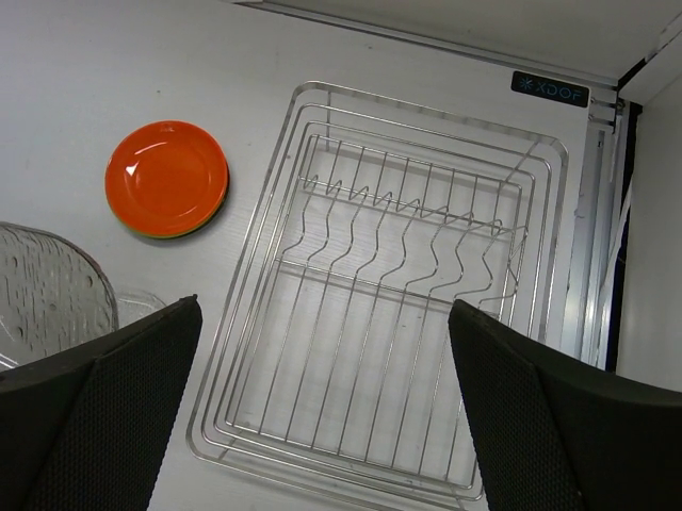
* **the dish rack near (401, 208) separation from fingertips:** 41.2cm
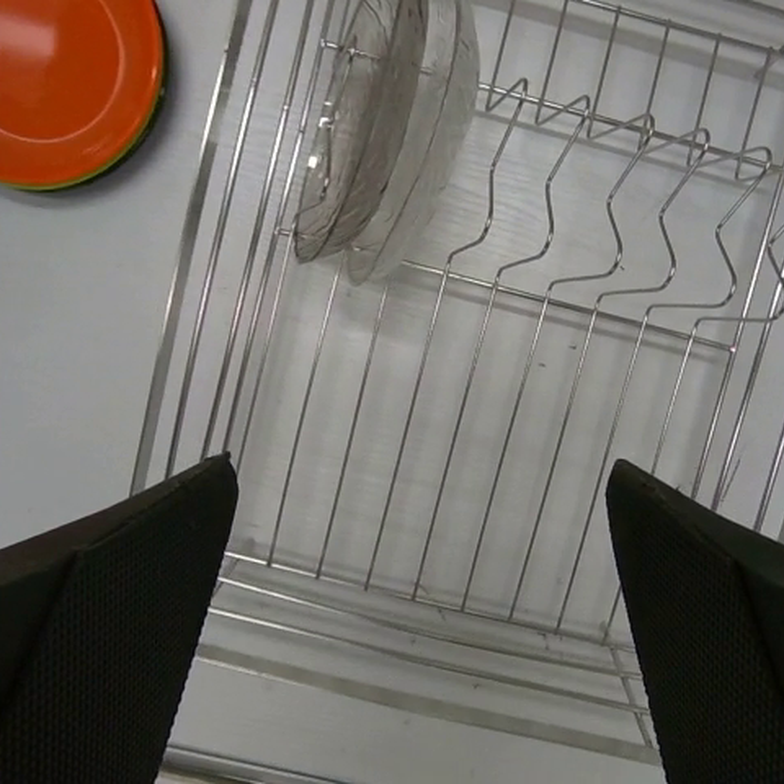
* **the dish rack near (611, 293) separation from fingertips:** 28.2cm
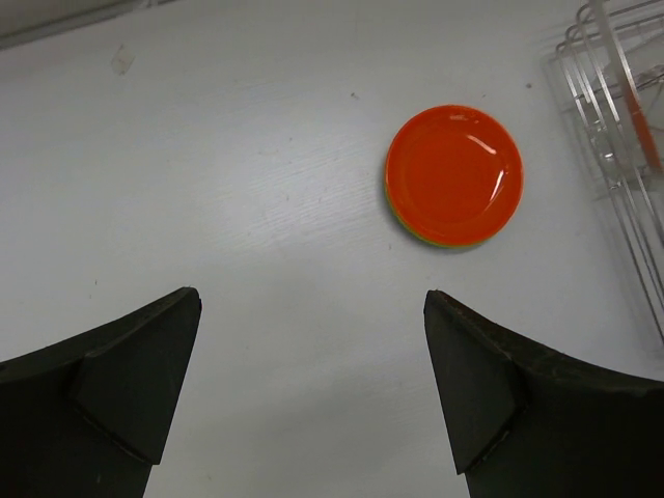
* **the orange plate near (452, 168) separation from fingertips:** 35.2cm
